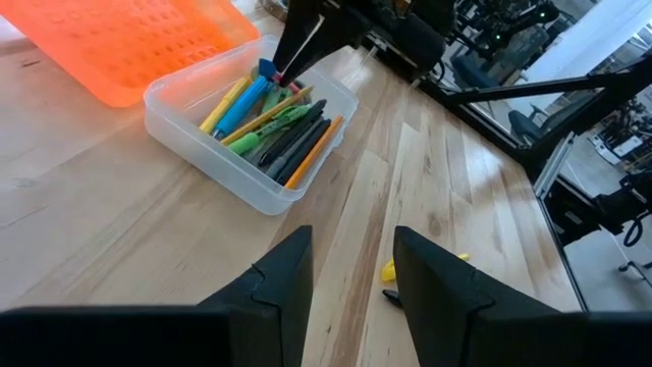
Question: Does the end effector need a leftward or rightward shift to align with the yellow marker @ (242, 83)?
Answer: Left.

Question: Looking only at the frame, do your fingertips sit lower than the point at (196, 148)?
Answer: Yes.

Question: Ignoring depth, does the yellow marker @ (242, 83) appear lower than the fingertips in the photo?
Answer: No.

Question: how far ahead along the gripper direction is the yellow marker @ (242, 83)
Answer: Approximately 24 cm.

